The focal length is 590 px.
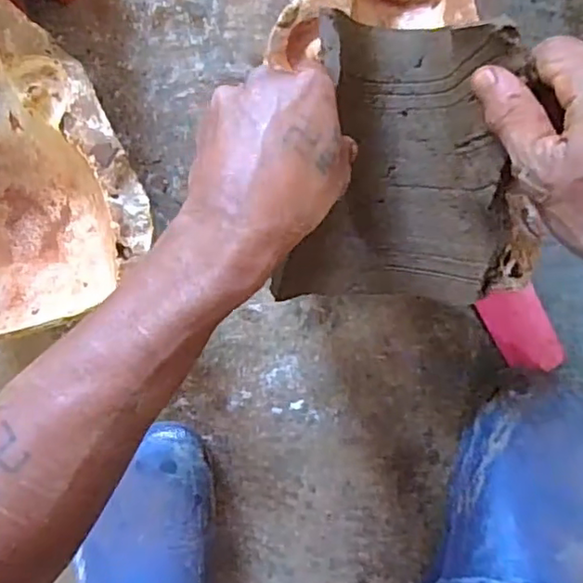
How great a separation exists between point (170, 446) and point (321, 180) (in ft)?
0.836

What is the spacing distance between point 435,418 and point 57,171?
0.363 m

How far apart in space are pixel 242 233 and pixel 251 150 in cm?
4.4

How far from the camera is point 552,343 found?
20.35 inches

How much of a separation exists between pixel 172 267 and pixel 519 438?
0.995ft

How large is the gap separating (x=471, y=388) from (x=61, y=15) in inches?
17.65

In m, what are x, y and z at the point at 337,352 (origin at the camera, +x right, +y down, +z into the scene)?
(0.034, 0.047, 0.508)

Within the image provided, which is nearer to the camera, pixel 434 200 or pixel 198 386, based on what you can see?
pixel 434 200

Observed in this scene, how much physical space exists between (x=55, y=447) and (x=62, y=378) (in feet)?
0.100

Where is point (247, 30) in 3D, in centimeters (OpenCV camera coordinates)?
(-3.5, -21.2, 45.3)

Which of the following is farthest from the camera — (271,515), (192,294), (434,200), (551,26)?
(271,515)

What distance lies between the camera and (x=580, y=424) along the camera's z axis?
0.480 meters

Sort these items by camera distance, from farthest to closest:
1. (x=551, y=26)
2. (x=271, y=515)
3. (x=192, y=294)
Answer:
(x=271, y=515)
(x=551, y=26)
(x=192, y=294)

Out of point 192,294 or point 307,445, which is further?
point 307,445

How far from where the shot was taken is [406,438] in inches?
20.72

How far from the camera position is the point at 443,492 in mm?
524

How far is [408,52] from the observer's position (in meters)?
0.405

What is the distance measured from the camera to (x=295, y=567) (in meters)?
0.537

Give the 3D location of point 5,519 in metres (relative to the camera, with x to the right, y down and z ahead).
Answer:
(-0.126, 0.099, 0.259)

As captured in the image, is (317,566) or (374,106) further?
(317,566)

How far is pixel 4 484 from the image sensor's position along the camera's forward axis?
26.2 cm

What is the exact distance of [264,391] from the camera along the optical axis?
50.8 cm

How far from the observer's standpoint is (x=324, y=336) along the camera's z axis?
0.504 meters
